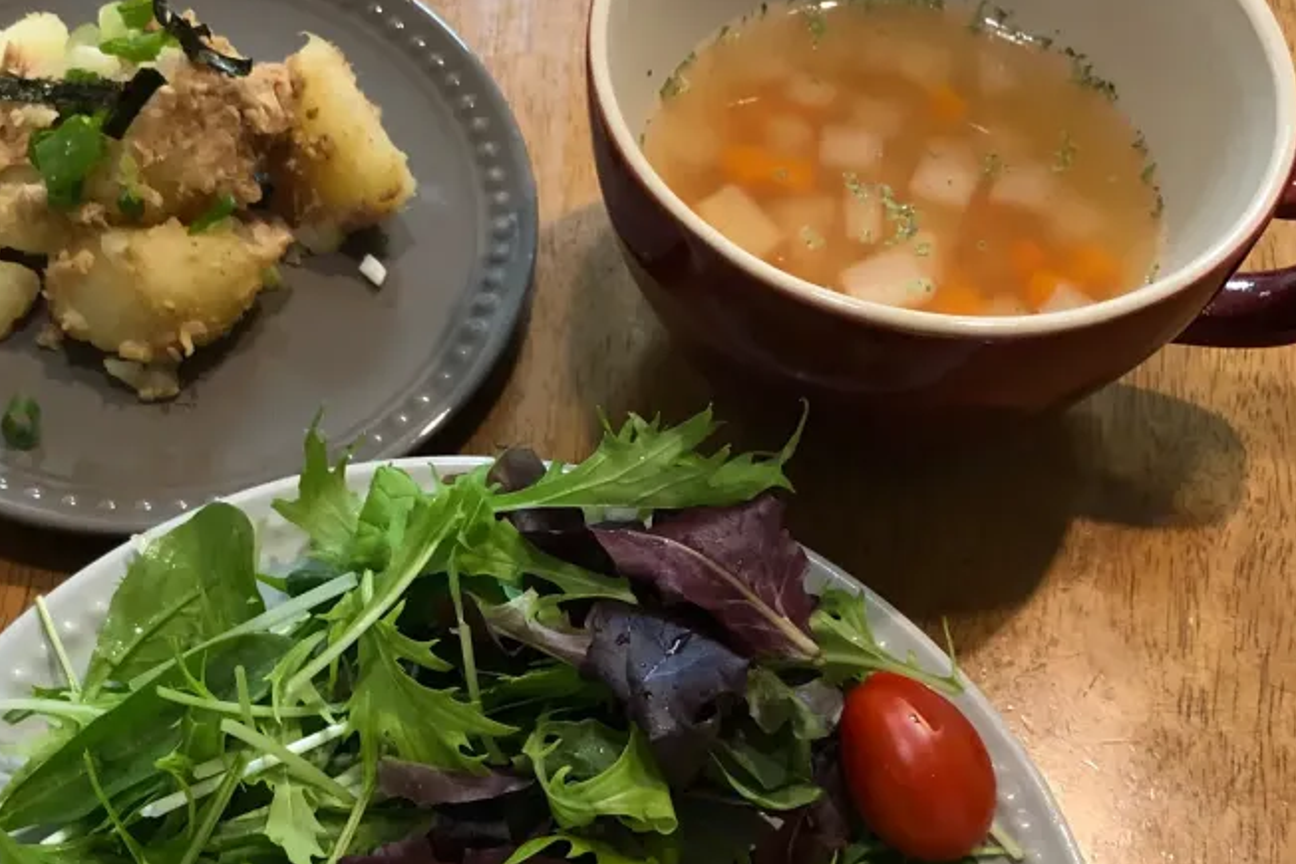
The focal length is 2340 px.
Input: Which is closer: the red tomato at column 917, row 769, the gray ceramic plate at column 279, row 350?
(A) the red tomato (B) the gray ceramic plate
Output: (A) the red tomato
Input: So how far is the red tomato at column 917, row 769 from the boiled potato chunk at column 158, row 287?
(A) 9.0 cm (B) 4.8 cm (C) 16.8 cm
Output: (C) 16.8 cm
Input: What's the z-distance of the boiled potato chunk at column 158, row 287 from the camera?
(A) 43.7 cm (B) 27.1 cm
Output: (A) 43.7 cm
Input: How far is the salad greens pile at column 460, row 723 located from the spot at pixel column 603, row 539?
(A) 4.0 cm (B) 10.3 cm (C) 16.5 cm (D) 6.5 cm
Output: (A) 4.0 cm
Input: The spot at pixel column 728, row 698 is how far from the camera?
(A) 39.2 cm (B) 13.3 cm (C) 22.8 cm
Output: (A) 39.2 cm
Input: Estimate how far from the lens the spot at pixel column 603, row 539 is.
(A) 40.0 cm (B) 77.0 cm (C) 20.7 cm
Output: (A) 40.0 cm
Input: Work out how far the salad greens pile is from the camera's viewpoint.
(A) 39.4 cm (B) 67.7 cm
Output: (A) 39.4 cm
